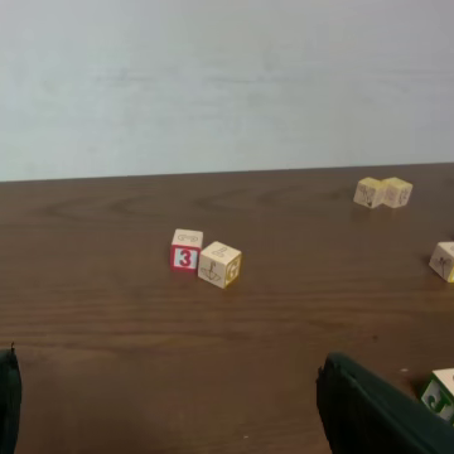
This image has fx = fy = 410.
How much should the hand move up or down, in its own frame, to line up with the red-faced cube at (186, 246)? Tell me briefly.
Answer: Move 12.2 cm down.
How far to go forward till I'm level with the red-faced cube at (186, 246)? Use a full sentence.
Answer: Moving straight along its axis, the tool tip reaches the level of the red-faced cube at (186, 246) after 28.4 cm.
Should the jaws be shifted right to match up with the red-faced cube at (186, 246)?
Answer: Yes
